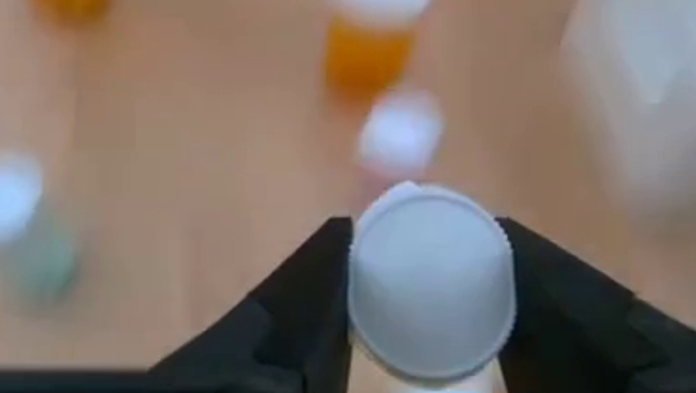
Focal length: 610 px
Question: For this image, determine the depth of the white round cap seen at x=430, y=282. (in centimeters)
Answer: 9 cm

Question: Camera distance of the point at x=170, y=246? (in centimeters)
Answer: 26 cm

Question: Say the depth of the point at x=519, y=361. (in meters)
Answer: 0.09 m

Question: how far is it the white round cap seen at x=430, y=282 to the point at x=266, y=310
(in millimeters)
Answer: 29 mm

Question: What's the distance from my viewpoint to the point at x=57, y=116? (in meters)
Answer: 0.28 m

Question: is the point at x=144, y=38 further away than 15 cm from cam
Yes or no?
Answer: Yes

